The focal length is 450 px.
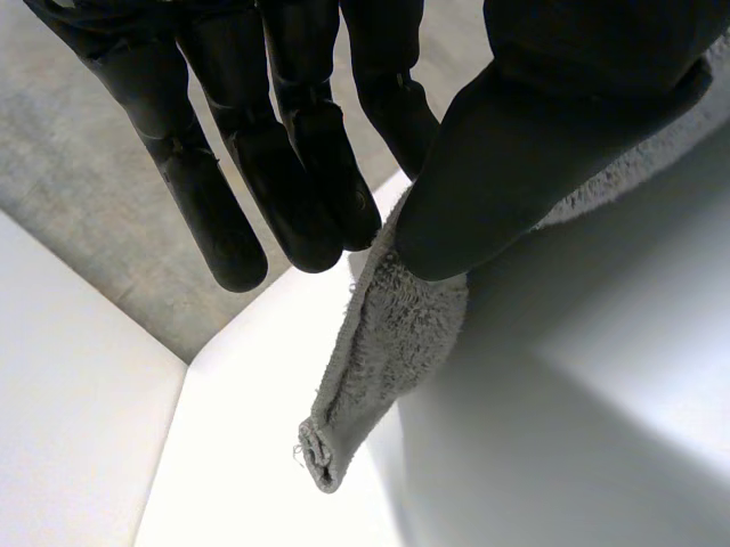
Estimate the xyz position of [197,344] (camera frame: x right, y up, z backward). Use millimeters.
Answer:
(-260, -104, -691)

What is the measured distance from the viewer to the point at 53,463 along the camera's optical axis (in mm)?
377

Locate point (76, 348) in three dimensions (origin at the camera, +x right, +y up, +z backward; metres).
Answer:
(-0.329, -0.081, -0.505)

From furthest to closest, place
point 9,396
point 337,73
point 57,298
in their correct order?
point 337,73
point 57,298
point 9,396

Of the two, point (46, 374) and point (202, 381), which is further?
point (202, 381)

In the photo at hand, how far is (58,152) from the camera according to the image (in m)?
0.583

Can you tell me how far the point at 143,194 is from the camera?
2.034 ft

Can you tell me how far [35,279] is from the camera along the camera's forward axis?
53.7 centimetres

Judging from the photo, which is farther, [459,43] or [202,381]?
[459,43]

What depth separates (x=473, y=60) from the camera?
0.679m

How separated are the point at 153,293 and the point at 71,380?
211 millimetres

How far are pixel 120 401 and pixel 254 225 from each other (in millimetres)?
297

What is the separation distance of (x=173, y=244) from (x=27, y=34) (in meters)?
0.302

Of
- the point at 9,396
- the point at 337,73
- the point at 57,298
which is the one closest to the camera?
the point at 9,396

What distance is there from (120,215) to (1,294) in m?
0.187

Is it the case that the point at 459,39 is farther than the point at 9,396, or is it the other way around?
the point at 459,39

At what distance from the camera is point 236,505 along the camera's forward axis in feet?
1.018

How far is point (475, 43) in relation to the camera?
0.673m

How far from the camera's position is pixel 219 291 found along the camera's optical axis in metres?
0.681

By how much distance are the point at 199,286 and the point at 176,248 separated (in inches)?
2.55

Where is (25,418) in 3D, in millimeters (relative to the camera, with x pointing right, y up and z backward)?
(-298, -124, -388)

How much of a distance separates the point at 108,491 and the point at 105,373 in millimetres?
158

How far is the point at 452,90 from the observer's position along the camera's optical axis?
68.5 cm
